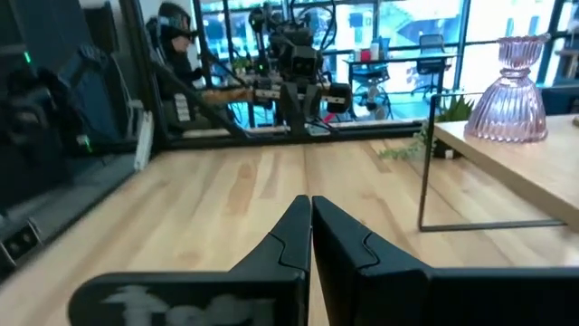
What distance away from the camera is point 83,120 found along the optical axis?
777mm

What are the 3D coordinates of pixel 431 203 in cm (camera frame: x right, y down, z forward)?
(22.4, 6.6, 45.5)

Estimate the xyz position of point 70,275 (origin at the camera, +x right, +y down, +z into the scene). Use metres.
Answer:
(-0.265, 0.140, 0.354)

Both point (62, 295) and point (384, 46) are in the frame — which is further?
point (384, 46)

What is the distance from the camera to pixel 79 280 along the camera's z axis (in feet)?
1.137

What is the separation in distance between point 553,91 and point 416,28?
217.0 cm

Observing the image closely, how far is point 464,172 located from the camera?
0.544 meters

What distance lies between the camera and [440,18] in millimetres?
4345

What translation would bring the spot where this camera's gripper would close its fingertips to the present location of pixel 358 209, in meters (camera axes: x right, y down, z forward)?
(0.098, 0.057, 0.344)

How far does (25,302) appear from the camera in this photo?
0.320 m

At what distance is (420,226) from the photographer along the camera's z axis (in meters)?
0.395

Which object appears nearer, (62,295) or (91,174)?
(62,295)

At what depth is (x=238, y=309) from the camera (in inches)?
1.34

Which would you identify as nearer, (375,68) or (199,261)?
(199,261)

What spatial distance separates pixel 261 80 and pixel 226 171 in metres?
0.205

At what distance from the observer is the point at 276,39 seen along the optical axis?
1.891 ft

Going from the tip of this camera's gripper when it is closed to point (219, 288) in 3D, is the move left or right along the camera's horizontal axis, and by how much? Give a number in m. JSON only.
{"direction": "left", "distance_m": 0.018}

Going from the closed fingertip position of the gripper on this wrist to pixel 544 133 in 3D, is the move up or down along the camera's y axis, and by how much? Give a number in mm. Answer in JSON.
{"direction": "up", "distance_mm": 43}

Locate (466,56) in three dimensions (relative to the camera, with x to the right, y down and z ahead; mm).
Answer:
(2714, -1580, 4434)

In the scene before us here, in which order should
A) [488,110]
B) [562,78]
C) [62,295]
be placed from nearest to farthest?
[488,110] < [62,295] < [562,78]

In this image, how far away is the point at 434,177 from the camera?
0.533 metres

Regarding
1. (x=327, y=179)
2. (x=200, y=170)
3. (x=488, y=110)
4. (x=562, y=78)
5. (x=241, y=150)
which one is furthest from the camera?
(x=562, y=78)

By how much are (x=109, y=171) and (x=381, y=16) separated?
15.158ft

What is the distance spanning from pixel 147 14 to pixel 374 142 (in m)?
0.631

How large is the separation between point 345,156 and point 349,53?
407.9 centimetres

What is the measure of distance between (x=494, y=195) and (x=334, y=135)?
0.381 metres

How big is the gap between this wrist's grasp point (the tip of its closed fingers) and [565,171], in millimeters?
212
